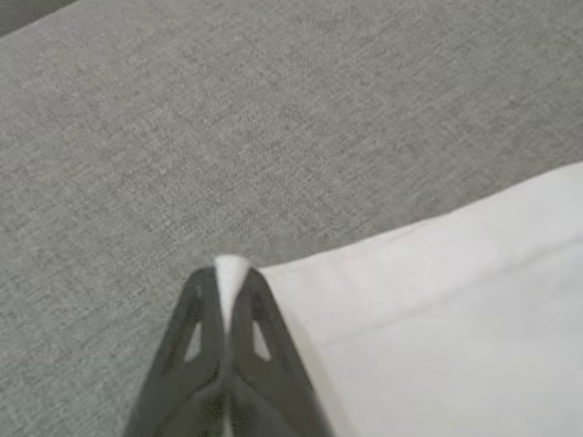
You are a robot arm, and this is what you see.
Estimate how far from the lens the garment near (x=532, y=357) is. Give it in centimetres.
15.0 centimetres
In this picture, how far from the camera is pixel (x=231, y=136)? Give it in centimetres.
15.9 centimetres
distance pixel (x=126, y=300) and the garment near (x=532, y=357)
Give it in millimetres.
100 millimetres
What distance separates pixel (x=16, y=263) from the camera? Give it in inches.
5.3 inches
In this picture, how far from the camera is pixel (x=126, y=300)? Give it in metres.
0.134 metres
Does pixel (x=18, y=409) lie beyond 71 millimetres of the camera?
yep
